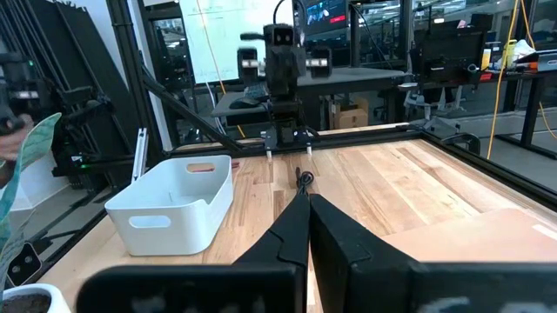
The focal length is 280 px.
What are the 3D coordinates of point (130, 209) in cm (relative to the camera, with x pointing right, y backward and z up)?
(-20.4, -37.1, -7.0)

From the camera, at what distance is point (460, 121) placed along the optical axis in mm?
3656

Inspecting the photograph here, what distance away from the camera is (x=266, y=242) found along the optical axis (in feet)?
0.220

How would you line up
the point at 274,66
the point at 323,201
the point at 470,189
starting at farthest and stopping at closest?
the point at 274,66, the point at 470,189, the point at 323,201

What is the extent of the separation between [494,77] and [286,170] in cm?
249.8

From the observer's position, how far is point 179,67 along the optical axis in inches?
133.58

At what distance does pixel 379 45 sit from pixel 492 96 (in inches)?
63.96

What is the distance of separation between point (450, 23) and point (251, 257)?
2.716m

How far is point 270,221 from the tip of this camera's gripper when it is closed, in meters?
0.364

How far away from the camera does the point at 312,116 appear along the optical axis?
115.3 centimetres

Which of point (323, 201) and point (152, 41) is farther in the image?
point (152, 41)

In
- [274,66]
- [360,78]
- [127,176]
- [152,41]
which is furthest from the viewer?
[152,41]

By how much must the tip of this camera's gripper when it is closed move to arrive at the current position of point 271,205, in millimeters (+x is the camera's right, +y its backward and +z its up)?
(-32, -395, -70)

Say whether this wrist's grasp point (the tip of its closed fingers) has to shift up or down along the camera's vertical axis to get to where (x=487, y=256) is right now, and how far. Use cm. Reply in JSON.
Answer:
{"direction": "down", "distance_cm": 10.1}

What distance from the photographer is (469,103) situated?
3.610 meters

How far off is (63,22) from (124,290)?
9.825ft

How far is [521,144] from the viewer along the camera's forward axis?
9.470 feet

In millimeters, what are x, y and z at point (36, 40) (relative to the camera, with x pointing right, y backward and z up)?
(-1831, -2058, 860)

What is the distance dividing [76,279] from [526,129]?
3.789 m

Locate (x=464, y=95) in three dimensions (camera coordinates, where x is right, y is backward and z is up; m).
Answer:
(2.288, -3.532, 0.777)

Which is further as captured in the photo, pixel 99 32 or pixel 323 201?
pixel 99 32

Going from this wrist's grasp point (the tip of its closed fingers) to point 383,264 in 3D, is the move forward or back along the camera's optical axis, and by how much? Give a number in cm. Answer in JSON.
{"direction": "back", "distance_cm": 5.3}

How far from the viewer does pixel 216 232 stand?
445 mm

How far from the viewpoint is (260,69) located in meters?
0.581

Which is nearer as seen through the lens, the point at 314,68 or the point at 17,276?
the point at 17,276

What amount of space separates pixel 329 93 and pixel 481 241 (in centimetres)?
84.0

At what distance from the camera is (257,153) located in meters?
0.760
